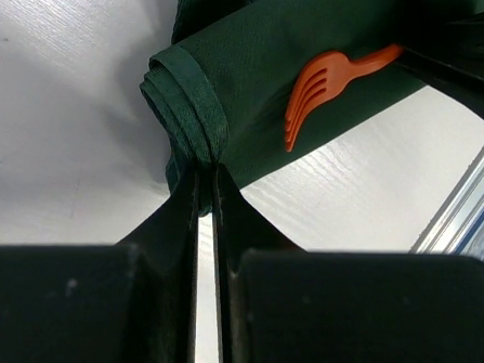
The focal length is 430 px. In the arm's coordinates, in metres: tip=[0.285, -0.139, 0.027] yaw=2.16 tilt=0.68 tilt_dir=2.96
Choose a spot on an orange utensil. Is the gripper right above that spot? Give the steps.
Orange utensil: pixel (325, 77)
Going straight down, the gripper lands at: (184, 156)
Error right in the picture ≈ 0.047 m
Error up in the picture ≈ 0.030 m
Picture right, in the arm's axes = (cos(yaw), sin(yaw)) = (cos(2.16), sin(2.16)) = (-0.556, 0.831)
Picture up, in the arm's axes = (-sin(yaw), cos(yaw)) = (-0.831, -0.556)
Move = error right × picture right + error up × picture up = 0.047 × (-0.556, 0.831) + 0.030 × (-0.831, -0.556) = (-0.051, 0.022) m
New position = tip + move = (0.285, -0.139) + (-0.051, 0.022) = (0.234, -0.117) m
Distance to move = √((-0.051)² + 0.022²) = 0.056 m
Lined up (within 0.02 m)? 0.056 ≥ 0.02, so no
